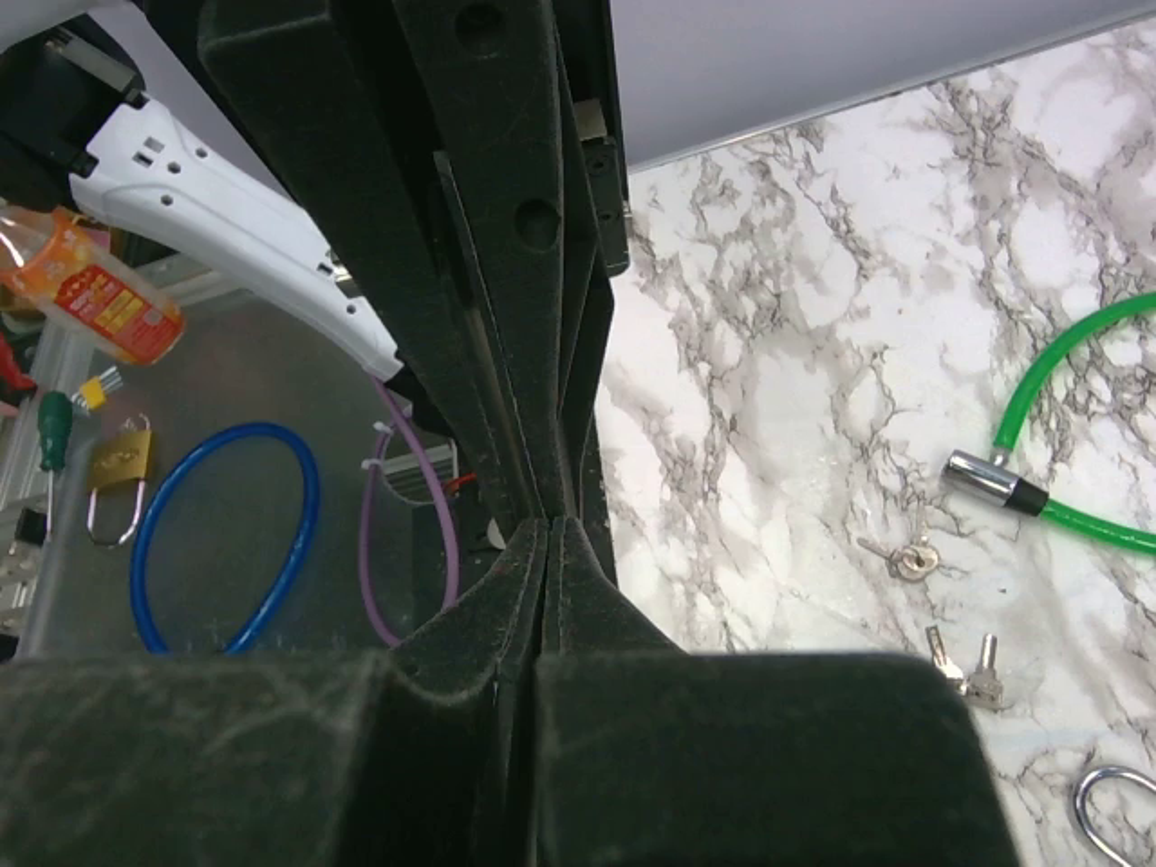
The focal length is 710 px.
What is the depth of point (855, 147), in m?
0.600
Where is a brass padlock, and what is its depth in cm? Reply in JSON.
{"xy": [118, 461], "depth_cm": 65.9}
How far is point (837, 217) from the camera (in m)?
0.573
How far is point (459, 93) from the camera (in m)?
0.108
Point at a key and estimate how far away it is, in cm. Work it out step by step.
Pixel: (985, 690)
Edges: (985, 634), (985, 707)
Apparent size = 707 - 634 = 73 px
Actual size ≈ 4.0 cm
Distance = focal length * actual size / apparent size = 710 * 4.0 / 73 = 38.9 cm
